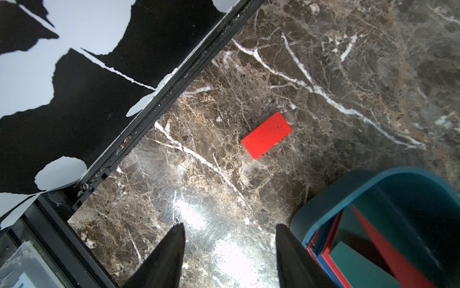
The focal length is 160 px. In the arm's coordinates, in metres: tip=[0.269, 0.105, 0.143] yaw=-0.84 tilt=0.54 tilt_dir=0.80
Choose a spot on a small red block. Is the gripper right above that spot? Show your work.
Small red block: at (275, 128)
Where the gripper would land: (230, 185)
Gap right in the image ≈ 0.058 m
Gap up in the image ≈ 0.070 m
Image right, in the arm's axes = (cos(yaw), sin(yaw)) = (cos(-0.84), sin(-0.84)) = (0.667, -0.745)
Image up, in the arm's axes = (-sin(yaw), cos(yaw)) = (0.745, 0.667)
Move = gap right · image right + gap up · image up = 0.058 · (0.667, -0.745) + 0.070 · (0.745, 0.667) = (0.091, 0.003) m
New position = tip + move = (0.269, 0.105) + (0.091, 0.003) = (0.360, 0.108) m
Length of the move = √(0.091² + 0.003²) = 0.091 m
Lined up (within 0.02 m)? 0.091 ≥ 0.02, so no
